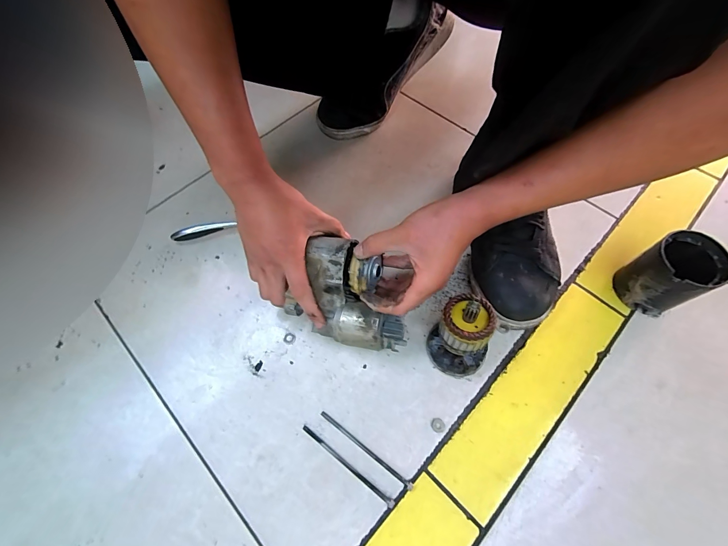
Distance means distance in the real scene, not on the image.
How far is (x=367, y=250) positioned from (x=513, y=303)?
18.0 cm

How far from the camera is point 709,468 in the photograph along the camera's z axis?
346 mm

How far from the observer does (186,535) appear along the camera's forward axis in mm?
333

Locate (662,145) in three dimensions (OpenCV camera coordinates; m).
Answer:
(0.221, -0.094, 0.247)

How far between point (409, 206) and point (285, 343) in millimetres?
271

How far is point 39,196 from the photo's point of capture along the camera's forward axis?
2.241 ft

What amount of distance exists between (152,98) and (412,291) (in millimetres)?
622

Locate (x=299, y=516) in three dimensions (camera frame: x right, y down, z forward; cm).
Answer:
(-6.5, 24.6, 33.8)

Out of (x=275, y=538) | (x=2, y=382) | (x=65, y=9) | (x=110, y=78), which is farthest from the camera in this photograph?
(x=110, y=78)

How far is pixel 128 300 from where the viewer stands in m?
0.453

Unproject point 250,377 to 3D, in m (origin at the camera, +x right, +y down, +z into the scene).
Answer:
(-0.137, 0.126, 0.404)

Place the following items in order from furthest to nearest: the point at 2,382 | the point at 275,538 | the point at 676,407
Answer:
the point at 2,382
the point at 676,407
the point at 275,538

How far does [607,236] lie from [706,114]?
0.915 feet

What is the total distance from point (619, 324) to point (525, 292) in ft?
0.469

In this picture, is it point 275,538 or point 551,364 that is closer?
point 275,538

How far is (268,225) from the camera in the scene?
353 mm

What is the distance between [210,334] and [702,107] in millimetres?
506

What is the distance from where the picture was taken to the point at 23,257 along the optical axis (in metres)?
0.669

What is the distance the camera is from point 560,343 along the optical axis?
408 millimetres

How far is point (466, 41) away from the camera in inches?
23.06

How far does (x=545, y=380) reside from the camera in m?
0.390

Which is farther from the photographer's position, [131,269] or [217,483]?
[131,269]
